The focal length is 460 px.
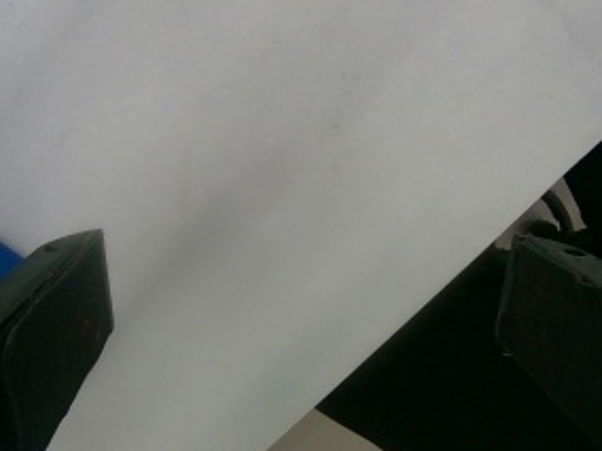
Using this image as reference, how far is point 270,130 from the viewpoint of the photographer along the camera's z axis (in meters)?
0.221

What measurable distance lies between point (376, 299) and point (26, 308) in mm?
216

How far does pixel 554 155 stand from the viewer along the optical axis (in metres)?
0.255

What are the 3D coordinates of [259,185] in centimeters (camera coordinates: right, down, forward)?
(-2.1, -2.0, 22.8)

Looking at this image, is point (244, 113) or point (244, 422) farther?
point (244, 422)

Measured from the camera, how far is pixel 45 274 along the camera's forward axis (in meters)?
0.071

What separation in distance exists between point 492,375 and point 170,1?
369mm

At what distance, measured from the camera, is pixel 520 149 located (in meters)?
0.250

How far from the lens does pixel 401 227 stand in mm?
251

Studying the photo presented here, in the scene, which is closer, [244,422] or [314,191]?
[314,191]

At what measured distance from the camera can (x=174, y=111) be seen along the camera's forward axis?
0.209 meters

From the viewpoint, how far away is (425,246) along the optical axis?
25.7 centimetres

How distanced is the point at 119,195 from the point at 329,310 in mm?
127

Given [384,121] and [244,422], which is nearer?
[384,121]

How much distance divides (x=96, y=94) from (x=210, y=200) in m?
0.072

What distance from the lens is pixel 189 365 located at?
25.1cm

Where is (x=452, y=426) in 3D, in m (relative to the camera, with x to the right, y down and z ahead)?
(0.131, 0.176, 0.414)

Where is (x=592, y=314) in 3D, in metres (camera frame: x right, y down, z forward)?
(0.045, 0.014, 0.076)

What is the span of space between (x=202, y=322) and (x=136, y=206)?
0.238 ft

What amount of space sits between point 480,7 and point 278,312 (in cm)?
18.1

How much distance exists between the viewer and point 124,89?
20.1 centimetres
